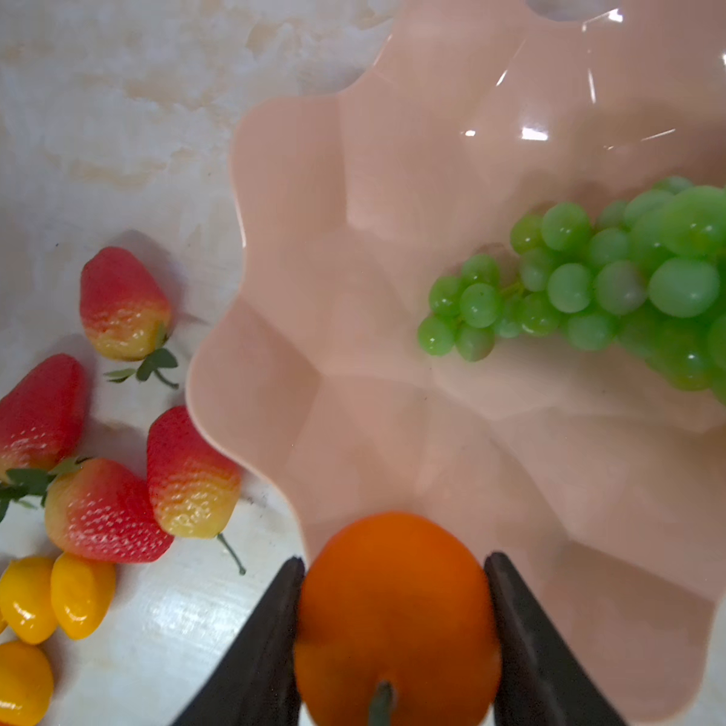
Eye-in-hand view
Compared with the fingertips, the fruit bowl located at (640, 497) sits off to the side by 4in right.
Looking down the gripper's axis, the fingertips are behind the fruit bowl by 3in.
